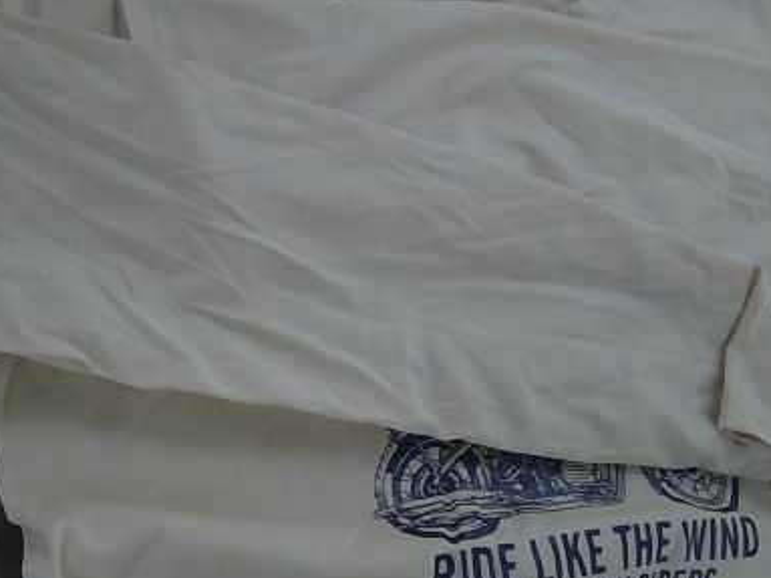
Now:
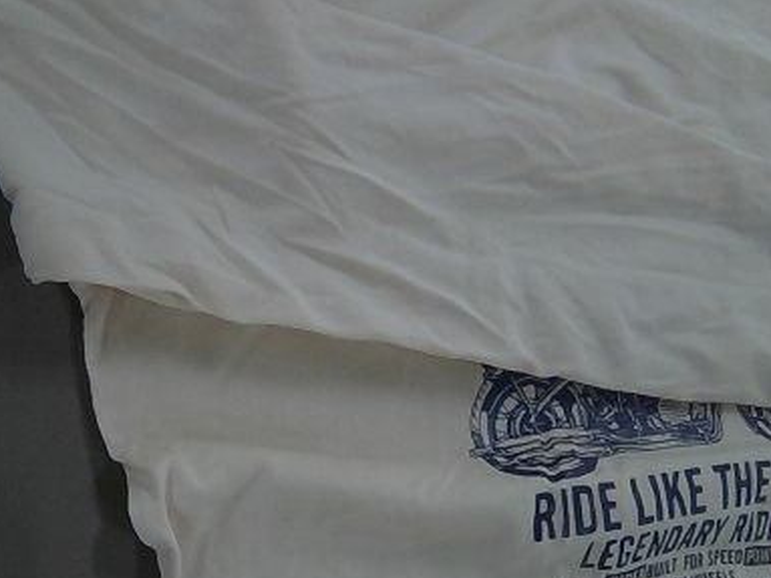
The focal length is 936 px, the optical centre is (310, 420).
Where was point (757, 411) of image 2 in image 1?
[661, 473]
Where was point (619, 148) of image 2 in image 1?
[523, 217]
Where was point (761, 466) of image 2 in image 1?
[661, 526]
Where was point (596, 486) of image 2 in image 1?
[496, 547]
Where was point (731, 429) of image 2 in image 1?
[635, 490]
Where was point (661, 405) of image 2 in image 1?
[565, 467]
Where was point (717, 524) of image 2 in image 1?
out of view
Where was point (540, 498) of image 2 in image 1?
[439, 559]
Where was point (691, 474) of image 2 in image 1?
[591, 535]
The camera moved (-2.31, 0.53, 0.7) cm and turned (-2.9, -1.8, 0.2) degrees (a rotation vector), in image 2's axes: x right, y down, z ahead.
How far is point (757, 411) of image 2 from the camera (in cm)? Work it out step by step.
Same point in image 1: (661, 473)
Lens distortion: small
With the camera's turn undone = (661, 473) rotated by (2.9, 1.8, -0.2) degrees = (694, 425)
Disparity in x = 694 - 757 = -63 px
Pixels from centre = 694 - 310 = 384 px
Depth = (focal length * move right - pixels from centre * move ahead) / disparity = (936 * (-2.31) - 384 * 0.7) / (-63) = (-2162.16 - 268.8) / (-63) = -2430.96 / (-63) = 38.6 cm
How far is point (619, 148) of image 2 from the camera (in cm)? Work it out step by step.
Same point in image 1: (523, 217)
Lens distortion: small
With the camera's turn undone = (523, 217) rotated by (2.9, 1.8, -0.2) degrees = (556, 164)
Disparity in x = 556 - 619 = -63 px
Pixels from centre = 556 - 310 = 246 px
Depth = (focal length * move right - pixels from centre * move ahead) / disparity = (936 * (-2.31) - 246 * 0.7) / (-63) = (-2162.16 - 172.2) / (-63) = -2334.36 / (-63) = 37.1 cm
